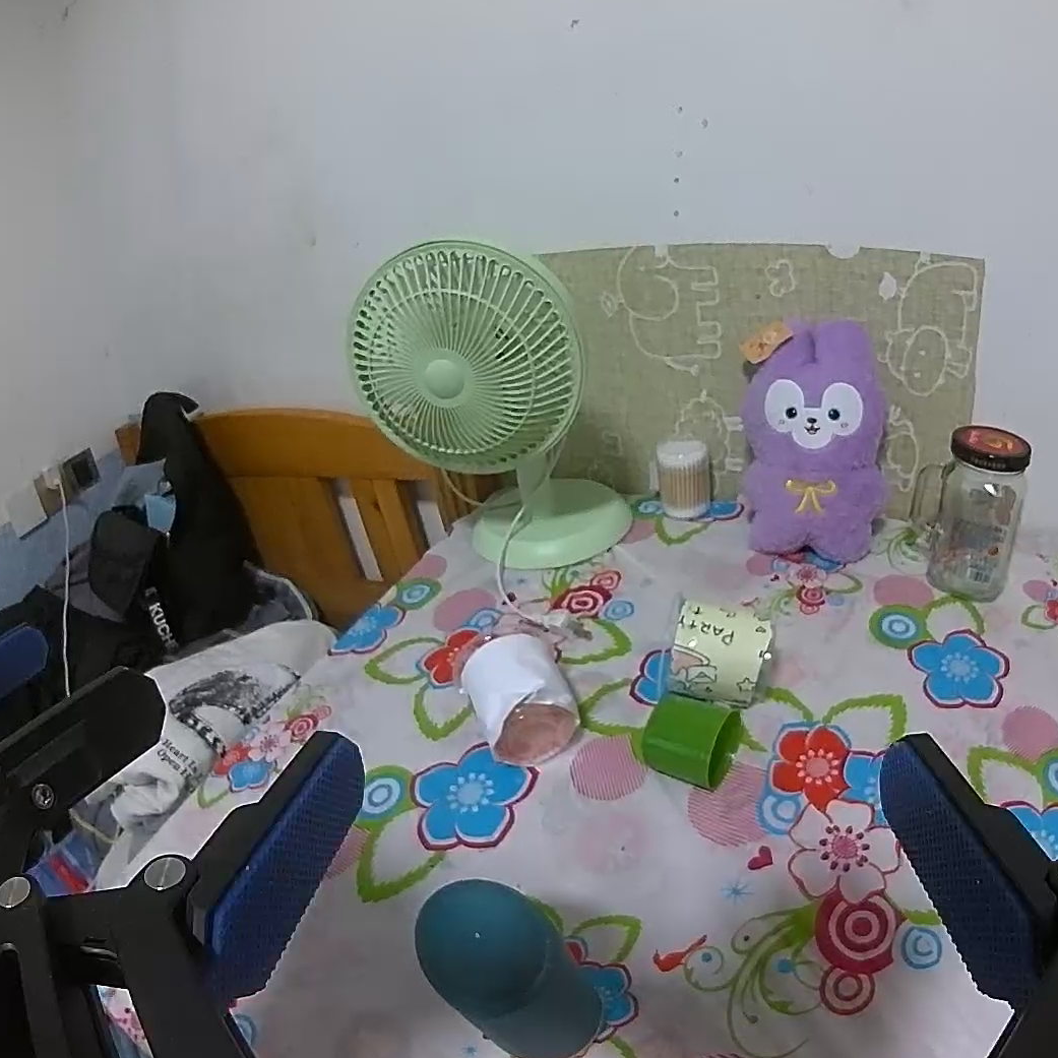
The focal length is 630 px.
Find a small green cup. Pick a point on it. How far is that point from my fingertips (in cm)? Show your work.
Where the fingertips would meet: pixel (625, 733), depth ≈ 12.9 cm
Small green cup: pixel (689, 738), depth ≈ 36.1 cm
Forward = object depth - fingertip depth = 36.1 - 12.9 = 23.2 cm
Right of the fingertips ≈ 4.0 cm
Down from the fingertips ≈ 6.9 cm
Distance = √(forward² + right² + down²) = √(23.2² + 4.0² + 6.9²) = 24.5 cm
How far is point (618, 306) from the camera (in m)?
0.63
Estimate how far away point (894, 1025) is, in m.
0.23
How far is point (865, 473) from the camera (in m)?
0.54
